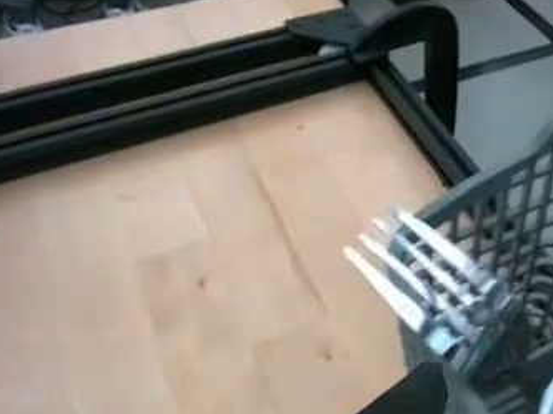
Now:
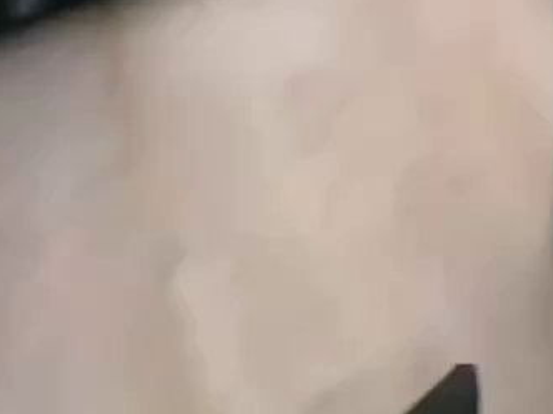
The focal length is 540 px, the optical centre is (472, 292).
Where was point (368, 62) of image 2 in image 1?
[264, 230]
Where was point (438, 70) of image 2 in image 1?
[332, 239]
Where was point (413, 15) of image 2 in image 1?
[312, 190]
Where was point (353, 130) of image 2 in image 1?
[241, 293]
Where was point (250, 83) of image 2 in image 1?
[141, 247]
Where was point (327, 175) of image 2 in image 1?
[207, 337]
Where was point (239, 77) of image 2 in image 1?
[130, 241]
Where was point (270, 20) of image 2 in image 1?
[172, 190]
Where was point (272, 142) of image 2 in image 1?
[154, 303]
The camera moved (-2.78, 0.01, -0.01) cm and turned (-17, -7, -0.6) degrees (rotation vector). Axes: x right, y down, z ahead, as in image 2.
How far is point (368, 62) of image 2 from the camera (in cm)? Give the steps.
In image 1: (264, 230)
Lens distortion: small
Without the rotation = (264, 230) rotated by (17, 7, 0.6) degrees = (325, 61)
Disparity in x = 325 - 368 = -43 px
Pixels from centre = 325 - 472 = -147 px
Depth = (focal length * move right - pixels from centre * move ahead) / disparity = (540 * (-2.78) - (-147) * (-0.01)) / (-43) = (-1501.2 - 1.47) / (-43) = -1502.67 / (-43) = 34.9 cm
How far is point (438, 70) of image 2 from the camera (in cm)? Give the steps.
In image 1: (332, 239)
Lens distortion: small
Without the rotation = (332, 239) rotated by (17, 7, 0.6) degrees = (395, 69)
Disparity in x = 395 - 438 = -43 px
Pixels from centre = 395 - 472 = -77 px
Depth = (focal length * move right - pixels from centre * move ahead) / disparity = (540 * (-2.78) - (-77) * (-0.01)) / (-43) = (-1501.2 - 0.77) / (-43) = -1501.97 / (-43) = 34.9 cm
